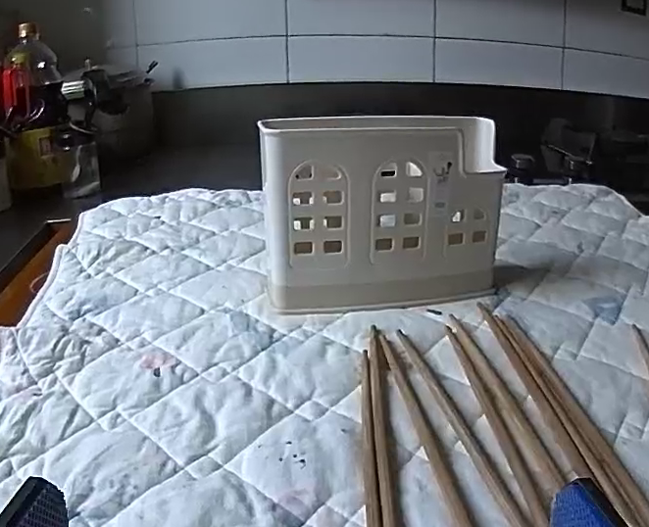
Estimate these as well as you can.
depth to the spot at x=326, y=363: 404 mm
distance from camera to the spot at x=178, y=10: 1218 mm
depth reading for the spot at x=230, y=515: 273 mm
